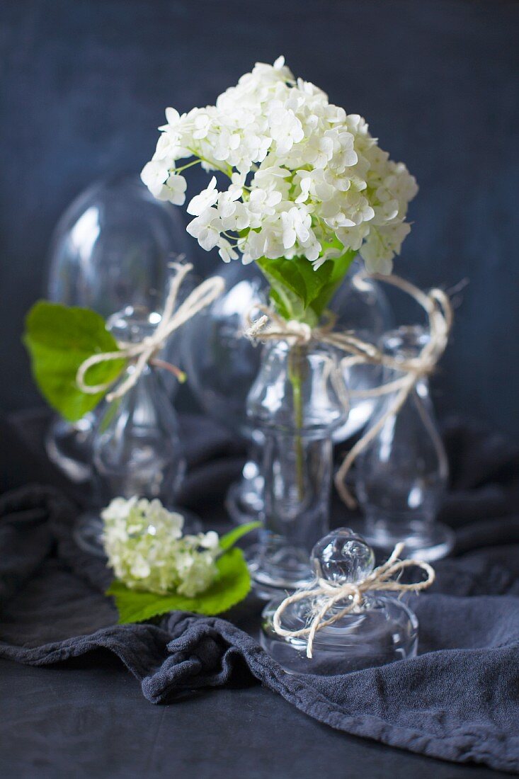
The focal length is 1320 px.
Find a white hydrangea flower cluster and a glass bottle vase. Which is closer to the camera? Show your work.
White hydrangea flower cluster: pixel (284, 173), depth: about 61.6 cm
Glass bottle vase: pixel (294, 457), depth: about 72.8 cm
Depths: 61.6 < 72.8
Answer: white hydrangea flower cluster
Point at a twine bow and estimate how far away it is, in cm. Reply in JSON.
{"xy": [369, 356], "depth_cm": 73.1}
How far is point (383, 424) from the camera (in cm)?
78.4
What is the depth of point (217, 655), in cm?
63.8
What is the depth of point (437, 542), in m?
0.78
